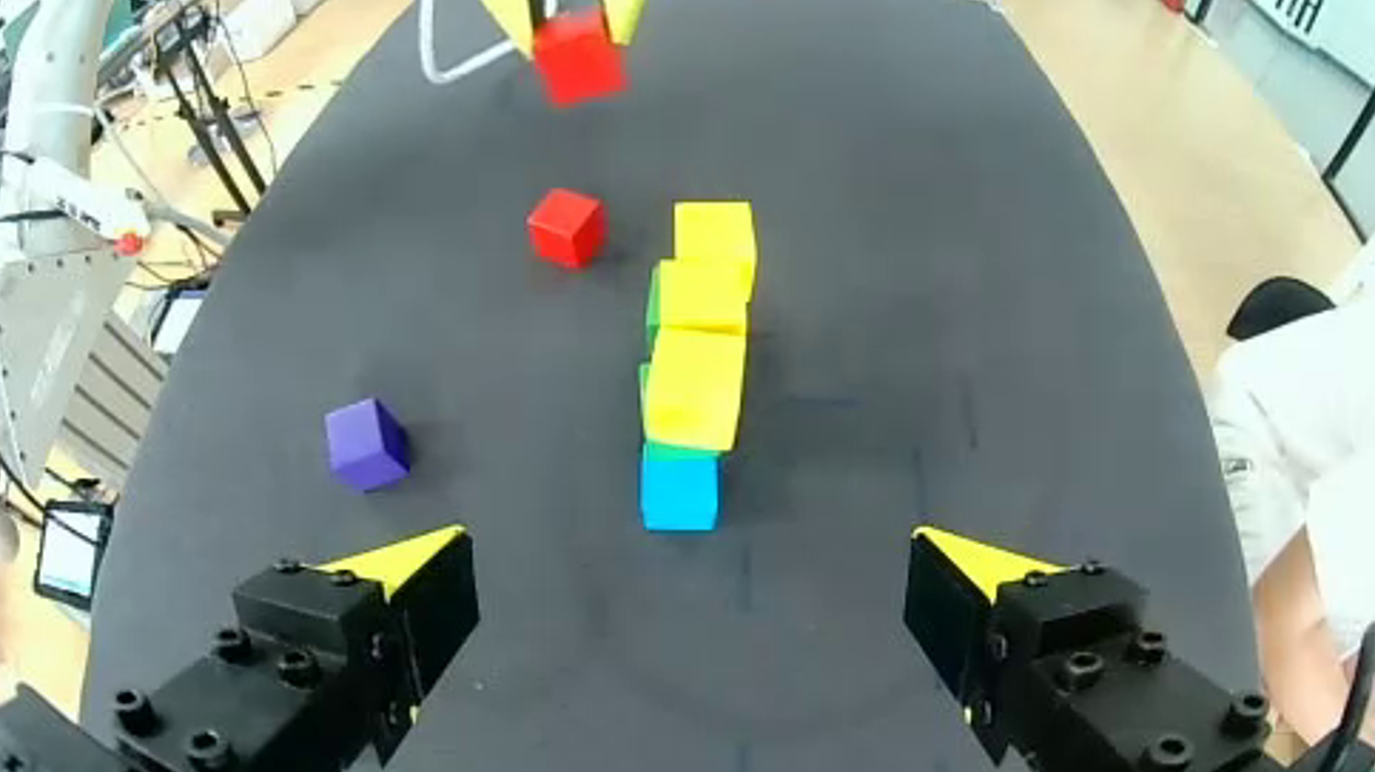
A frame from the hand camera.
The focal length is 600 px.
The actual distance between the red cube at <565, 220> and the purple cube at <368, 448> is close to 157 millimetres.
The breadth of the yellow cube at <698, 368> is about 30 millimetres.
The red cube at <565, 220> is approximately 43 millimetres in width.
